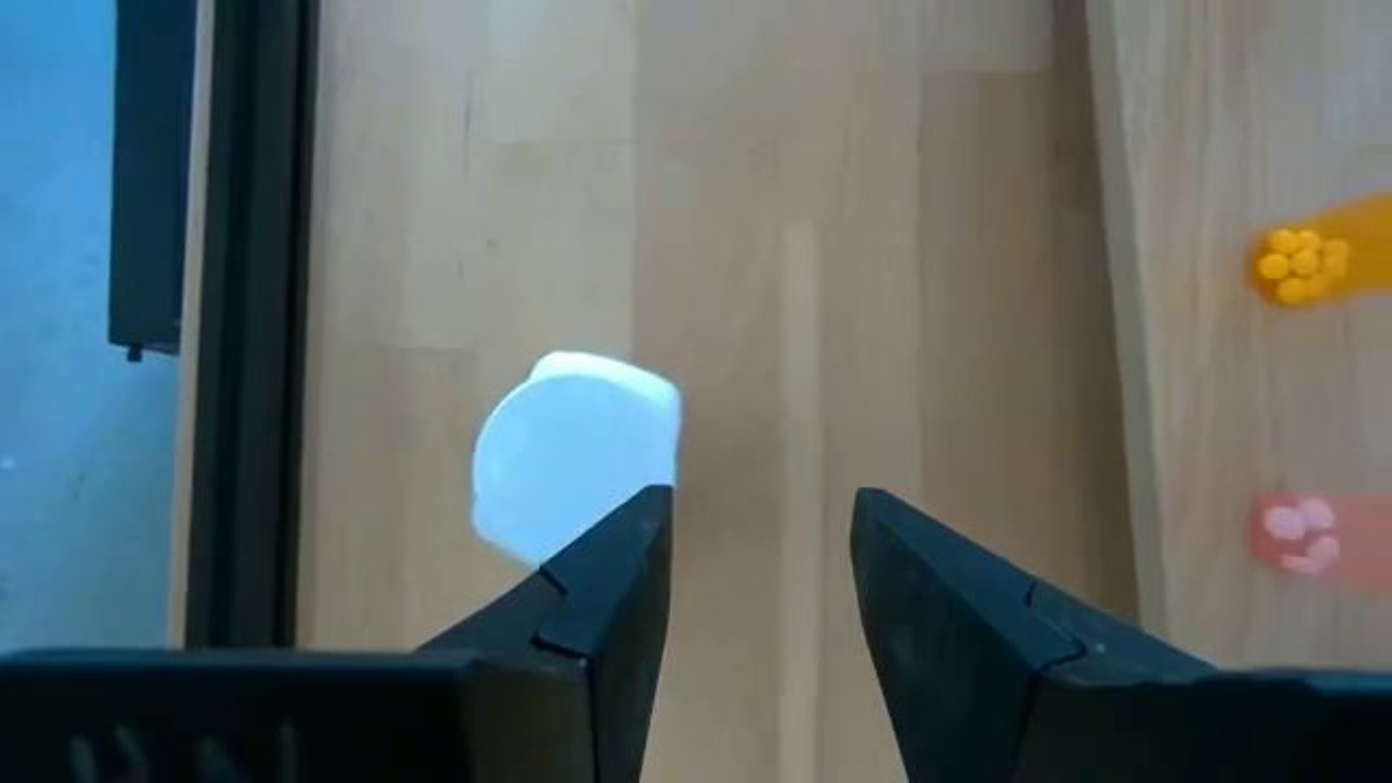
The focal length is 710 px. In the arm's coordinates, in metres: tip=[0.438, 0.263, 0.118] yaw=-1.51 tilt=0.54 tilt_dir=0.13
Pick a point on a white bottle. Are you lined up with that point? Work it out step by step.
White bottle: at (581, 427)
Spot straight below the gripper: (751, 525)
Gap right in the picture ~ -0.034 m
Gap up in the picture ~ 0.018 m
Picture right, in the arm's axes = (cos(yaw), sin(yaw)) = (cos(-1.51), sin(-1.51)) = (0.061, -0.998)
Picture up, in the arm's axes = (-sin(yaw), cos(yaw)) = (0.998, 0.061)
Move = gap right * picture right + gap up * picture up = -0.034 * (0.061, -0.998) + 0.018 * (0.998, 0.061) = (0.016, 0.035) m
Target = tip + move = (0.438, 0.263) + (0.016, 0.035) = (0.454, 0.298) m
Distance to move = sqrt(0.016**2 + 0.035**2) = 0.038 m
Lined up (within 0.02 m)? 0.038 >= 0.02, so no
